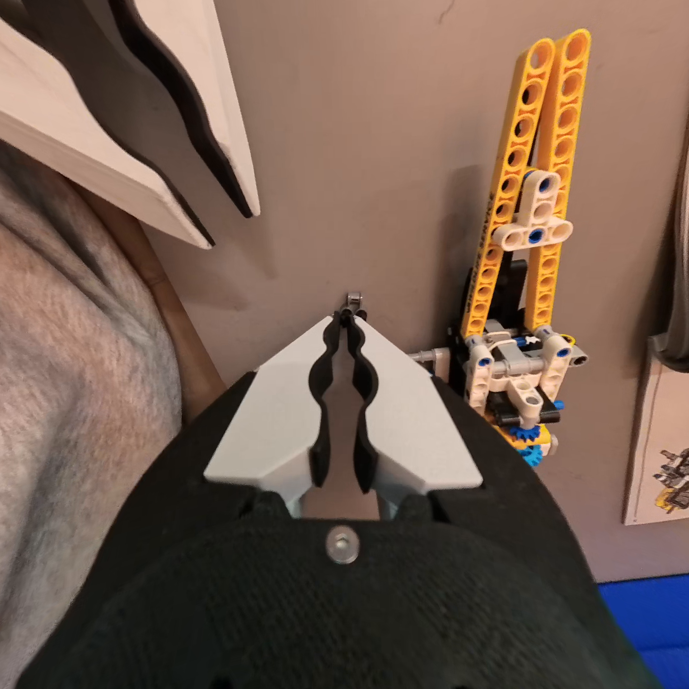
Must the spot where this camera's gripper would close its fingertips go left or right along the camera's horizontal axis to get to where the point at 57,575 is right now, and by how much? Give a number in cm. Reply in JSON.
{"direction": "left", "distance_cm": 15.4}

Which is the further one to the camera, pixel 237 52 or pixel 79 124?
pixel 237 52

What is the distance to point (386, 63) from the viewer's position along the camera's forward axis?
11.5 centimetres

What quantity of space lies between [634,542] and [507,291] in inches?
12.25

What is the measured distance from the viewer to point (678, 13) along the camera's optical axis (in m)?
0.106

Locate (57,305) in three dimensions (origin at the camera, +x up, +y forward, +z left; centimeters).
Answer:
(1.8, 13.3, 13.1)

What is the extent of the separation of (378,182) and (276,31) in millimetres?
66

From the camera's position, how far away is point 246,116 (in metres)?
0.124

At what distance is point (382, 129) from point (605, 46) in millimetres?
88

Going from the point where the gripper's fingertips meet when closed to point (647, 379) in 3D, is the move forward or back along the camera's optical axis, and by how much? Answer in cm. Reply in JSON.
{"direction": "forward", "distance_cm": 2.5}

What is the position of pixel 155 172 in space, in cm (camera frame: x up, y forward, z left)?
(4.6, 7.7, 5.1)

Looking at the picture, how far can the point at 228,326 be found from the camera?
6.80 inches

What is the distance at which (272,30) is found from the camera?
0.111 metres

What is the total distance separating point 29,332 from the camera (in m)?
0.127

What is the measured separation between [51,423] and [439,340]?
19.9 centimetres

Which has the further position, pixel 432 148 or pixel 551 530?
pixel 432 148

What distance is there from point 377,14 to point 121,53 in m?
0.101

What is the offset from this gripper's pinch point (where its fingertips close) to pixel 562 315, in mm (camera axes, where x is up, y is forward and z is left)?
(2, 11, -124)

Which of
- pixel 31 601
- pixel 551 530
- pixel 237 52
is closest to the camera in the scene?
pixel 551 530

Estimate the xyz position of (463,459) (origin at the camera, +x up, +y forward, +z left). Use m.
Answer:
(-0.027, 0.068, -0.028)

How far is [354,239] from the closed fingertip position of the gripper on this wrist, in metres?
0.040

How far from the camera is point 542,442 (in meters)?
0.133

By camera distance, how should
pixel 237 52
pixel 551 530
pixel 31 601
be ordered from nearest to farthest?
1. pixel 551 530
2. pixel 237 52
3. pixel 31 601

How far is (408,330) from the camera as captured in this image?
0.171m

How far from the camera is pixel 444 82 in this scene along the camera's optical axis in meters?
0.117

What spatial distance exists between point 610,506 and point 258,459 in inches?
12.66

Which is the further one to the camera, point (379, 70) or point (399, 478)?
point (379, 70)
